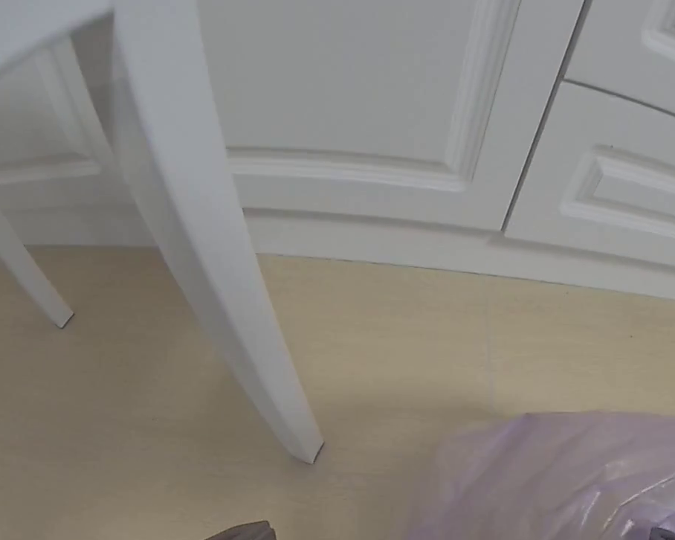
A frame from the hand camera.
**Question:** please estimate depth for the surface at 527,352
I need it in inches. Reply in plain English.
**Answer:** Around 15.6 in.

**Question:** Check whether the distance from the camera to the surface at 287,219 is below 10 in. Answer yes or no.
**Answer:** no

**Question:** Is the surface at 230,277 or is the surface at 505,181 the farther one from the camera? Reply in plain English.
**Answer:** The surface at 505,181, it's more distant.

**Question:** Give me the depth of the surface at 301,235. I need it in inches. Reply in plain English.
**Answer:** Maybe 18.7 in.

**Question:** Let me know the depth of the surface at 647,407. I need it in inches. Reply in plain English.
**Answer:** 13.1 in.

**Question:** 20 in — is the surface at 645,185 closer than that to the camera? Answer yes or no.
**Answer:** yes

